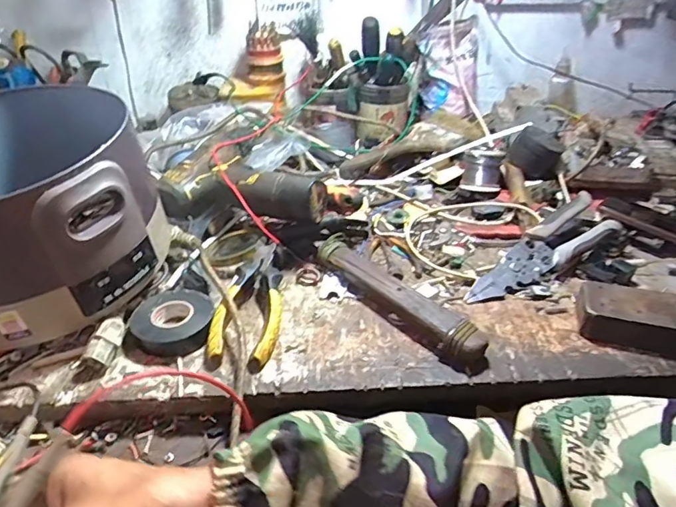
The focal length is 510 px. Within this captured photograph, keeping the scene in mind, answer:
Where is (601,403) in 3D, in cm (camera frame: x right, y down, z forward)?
(18.2, 10.4, 35.5)

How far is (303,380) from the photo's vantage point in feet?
1.42

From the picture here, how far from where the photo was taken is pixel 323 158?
766 millimetres

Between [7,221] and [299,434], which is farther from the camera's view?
[7,221]

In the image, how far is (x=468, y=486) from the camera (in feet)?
1.09

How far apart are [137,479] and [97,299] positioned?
0.671 ft

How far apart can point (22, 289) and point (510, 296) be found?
1.456ft

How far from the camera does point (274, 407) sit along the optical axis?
426 mm

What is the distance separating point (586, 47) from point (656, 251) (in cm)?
48.6

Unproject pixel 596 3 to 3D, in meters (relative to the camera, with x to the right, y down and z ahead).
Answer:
(0.422, -0.409, 0.839)

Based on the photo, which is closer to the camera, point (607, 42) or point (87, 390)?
point (87, 390)

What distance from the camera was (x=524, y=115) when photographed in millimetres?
760

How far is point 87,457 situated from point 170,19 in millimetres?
725

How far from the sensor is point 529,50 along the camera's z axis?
0.85m

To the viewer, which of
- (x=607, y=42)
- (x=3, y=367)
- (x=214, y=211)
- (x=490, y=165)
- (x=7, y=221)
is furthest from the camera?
(x=607, y=42)

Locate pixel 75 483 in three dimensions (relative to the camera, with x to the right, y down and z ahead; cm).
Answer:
(-14.1, 12.3, 27.5)

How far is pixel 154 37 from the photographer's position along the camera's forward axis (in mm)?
824

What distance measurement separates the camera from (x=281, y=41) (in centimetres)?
82.1

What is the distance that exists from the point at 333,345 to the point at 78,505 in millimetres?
244

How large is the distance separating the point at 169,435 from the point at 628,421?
345mm

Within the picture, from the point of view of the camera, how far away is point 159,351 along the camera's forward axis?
0.46 m

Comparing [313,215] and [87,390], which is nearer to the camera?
[87,390]

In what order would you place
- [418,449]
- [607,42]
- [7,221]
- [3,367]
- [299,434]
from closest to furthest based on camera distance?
[299,434] < [418,449] < [7,221] < [3,367] < [607,42]
